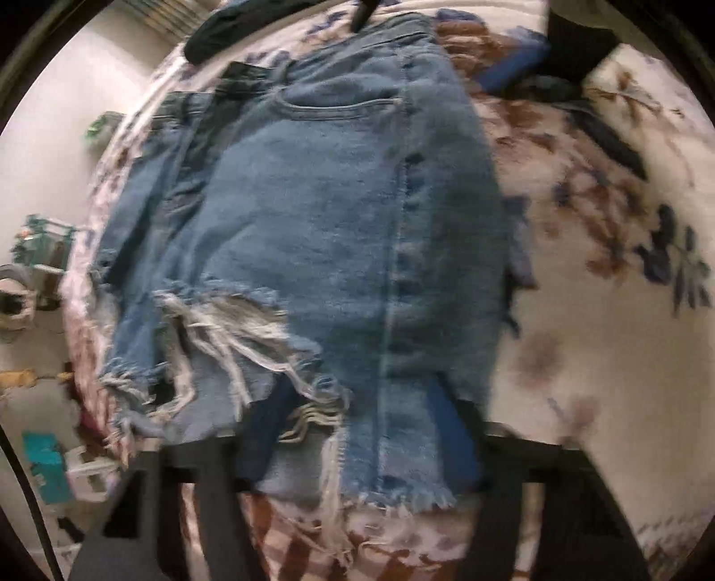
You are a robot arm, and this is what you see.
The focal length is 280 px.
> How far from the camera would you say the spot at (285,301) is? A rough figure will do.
14 cm
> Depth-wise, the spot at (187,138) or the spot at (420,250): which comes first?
The spot at (420,250)
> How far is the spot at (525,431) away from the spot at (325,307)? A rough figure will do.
11 cm
